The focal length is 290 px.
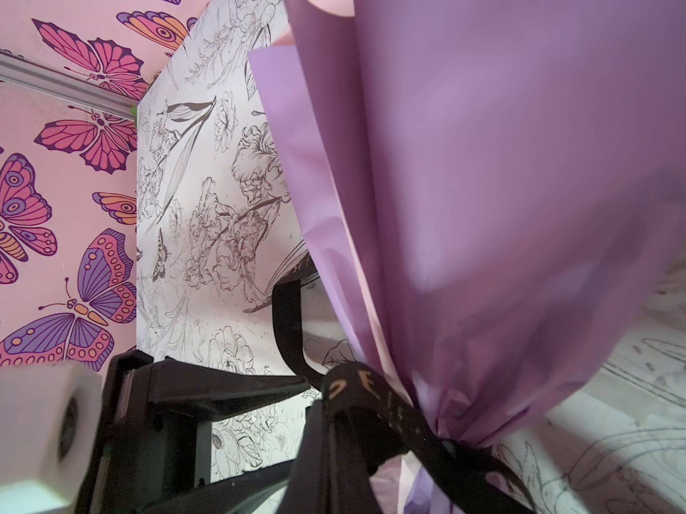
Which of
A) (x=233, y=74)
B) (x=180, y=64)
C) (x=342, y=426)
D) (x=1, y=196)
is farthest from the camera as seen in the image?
(x=1, y=196)

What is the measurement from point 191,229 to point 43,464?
1.136ft

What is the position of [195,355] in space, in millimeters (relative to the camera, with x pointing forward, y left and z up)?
(376, 197, -122)

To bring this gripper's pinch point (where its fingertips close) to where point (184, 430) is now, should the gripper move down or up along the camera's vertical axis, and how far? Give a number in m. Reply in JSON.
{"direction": "down", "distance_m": 0.046}

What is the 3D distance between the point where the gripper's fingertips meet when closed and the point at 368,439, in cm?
1.8

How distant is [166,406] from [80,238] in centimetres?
59.0

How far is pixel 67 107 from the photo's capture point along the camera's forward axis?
53.5 centimetres

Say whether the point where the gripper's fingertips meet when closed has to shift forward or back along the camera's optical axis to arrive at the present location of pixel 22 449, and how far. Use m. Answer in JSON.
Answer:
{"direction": "back", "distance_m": 0.022}

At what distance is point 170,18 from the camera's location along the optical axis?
0.42 meters

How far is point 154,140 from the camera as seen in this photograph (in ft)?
1.62

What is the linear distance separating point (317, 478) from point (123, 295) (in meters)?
0.70

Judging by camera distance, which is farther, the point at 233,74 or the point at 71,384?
the point at 233,74

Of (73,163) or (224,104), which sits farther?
(73,163)

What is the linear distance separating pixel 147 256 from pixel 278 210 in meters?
0.38

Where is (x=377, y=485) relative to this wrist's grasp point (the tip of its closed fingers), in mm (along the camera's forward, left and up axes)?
(52, -24, -58)

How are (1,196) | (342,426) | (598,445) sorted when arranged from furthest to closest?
(1,196) > (598,445) > (342,426)

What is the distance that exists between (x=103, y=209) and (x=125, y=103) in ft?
0.72

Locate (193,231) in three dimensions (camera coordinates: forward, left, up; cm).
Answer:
(38.3, 20.6, 3.2)

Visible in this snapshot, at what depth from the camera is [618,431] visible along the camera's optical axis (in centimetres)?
12.5

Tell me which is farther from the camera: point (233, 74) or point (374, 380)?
point (233, 74)

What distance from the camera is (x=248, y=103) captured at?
0.30 metres

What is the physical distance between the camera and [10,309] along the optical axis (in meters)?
0.46

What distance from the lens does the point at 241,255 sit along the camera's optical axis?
0.31 m

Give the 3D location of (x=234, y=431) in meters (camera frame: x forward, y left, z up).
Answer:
(0.310, 0.118, -0.177)

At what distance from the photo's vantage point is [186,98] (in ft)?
1.33

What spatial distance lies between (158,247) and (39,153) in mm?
304

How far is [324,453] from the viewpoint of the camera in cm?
7.1
